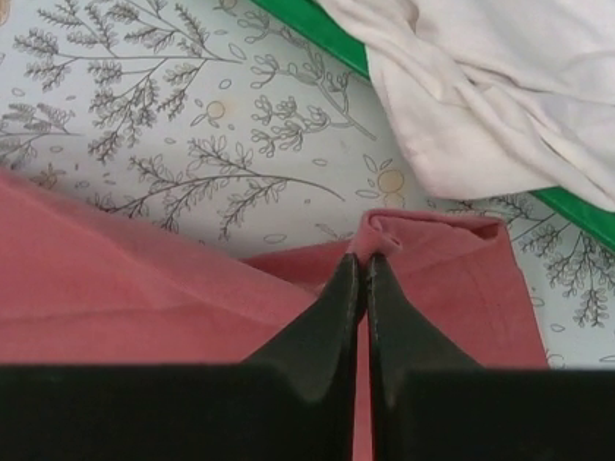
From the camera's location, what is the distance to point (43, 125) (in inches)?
12.04

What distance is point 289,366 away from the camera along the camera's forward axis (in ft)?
0.27

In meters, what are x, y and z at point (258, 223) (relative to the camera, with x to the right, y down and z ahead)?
(-0.023, -0.004, 0.284)

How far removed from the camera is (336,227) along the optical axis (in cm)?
27.7

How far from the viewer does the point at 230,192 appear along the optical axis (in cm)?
28.7

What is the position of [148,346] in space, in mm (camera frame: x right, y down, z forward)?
(-75, 55, 288)

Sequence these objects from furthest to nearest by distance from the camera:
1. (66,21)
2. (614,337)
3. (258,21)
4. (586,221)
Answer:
1. (66,21)
2. (258,21)
3. (614,337)
4. (586,221)

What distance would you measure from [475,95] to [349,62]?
4.9 cm

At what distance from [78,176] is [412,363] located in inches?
10.29

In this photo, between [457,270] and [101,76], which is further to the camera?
[101,76]

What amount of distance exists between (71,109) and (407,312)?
25.5cm

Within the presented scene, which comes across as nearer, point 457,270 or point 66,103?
point 457,270

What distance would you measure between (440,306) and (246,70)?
0.481ft

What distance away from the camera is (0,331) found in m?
0.31

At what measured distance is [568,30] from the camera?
0.22 meters

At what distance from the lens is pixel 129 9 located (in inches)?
11.62

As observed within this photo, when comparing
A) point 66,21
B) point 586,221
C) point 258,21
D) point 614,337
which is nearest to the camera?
point 586,221

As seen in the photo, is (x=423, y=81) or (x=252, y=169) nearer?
(x=423, y=81)

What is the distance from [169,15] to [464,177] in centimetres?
17.9

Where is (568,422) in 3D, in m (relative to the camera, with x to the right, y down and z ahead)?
(0.015, 0.011, 0.031)

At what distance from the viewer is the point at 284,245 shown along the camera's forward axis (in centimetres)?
28.2

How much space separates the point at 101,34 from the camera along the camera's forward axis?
0.979 ft

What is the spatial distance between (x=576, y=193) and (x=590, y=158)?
13 millimetres
